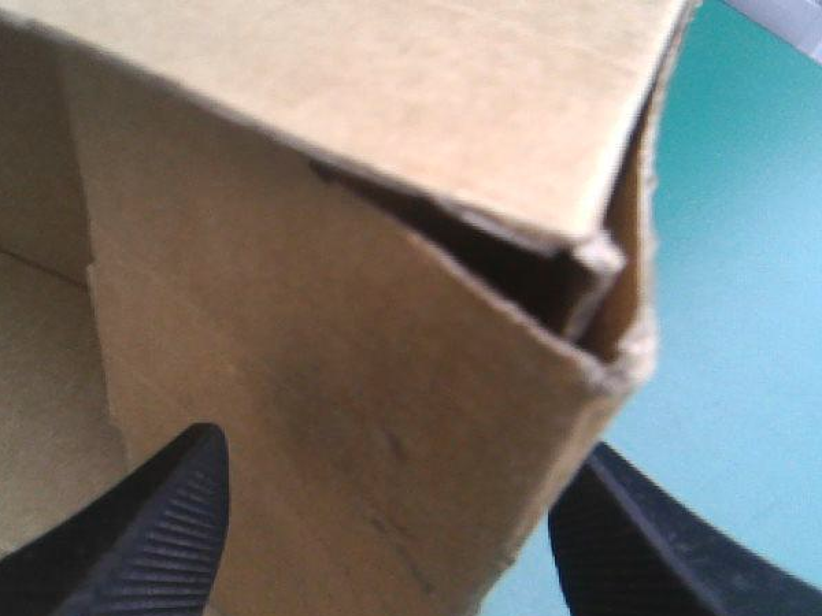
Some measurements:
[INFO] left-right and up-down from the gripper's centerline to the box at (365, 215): 0.1 in to the left and 2.1 in up
